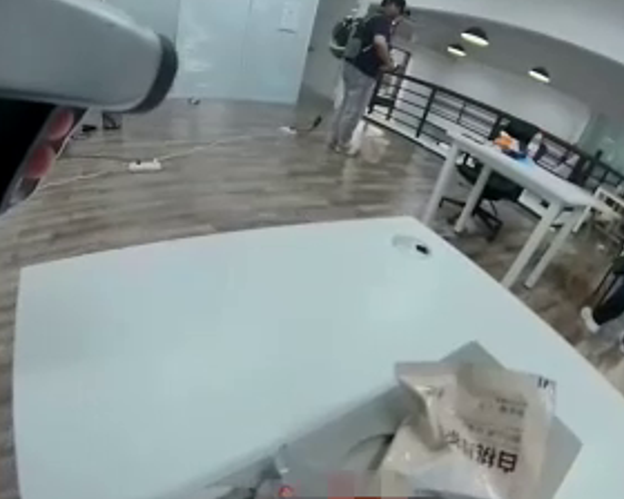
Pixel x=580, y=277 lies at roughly 2510 mm from the camera.
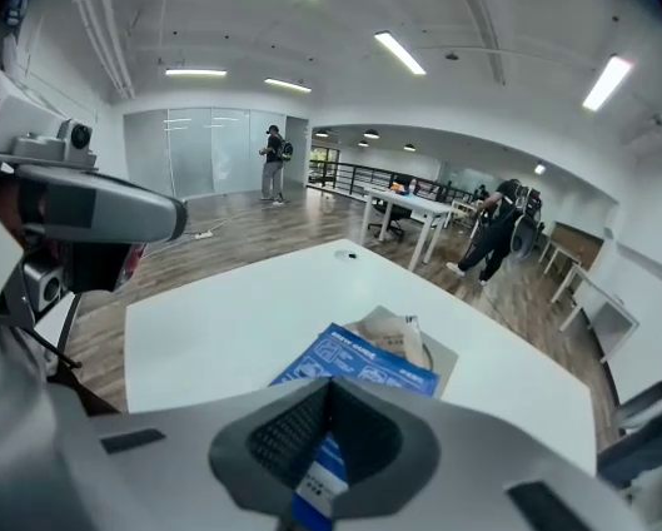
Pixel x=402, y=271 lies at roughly 471 mm from the camera.
